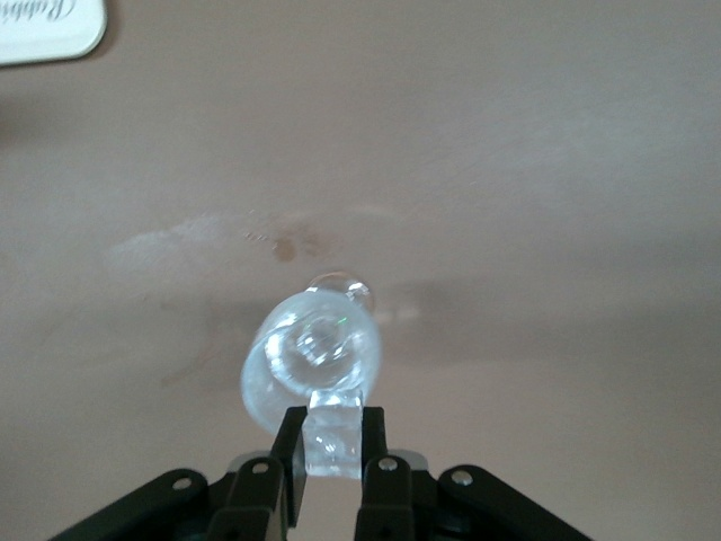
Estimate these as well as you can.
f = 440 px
What's the distance to point (536, 135) from the camera position? Answer: 38.8 cm.
Looking at this photo, would you say point (254, 358) is nearer to the camera than point (108, 34)? Answer: Yes.
Is point (249, 338) further away from the camera than point (452, 471)? Answer: Yes.
what is distance of point (203, 395) to the camera Answer: 43.2 cm.
Kindly provide the distance between point (536, 135) and point (254, 358). Answer: 30.9 cm.
What depth does the camera see point (448, 72) at? Answer: 38.5 cm.
Find the distance between point (203, 395) and point (108, 34). Answer: 34.9 cm.
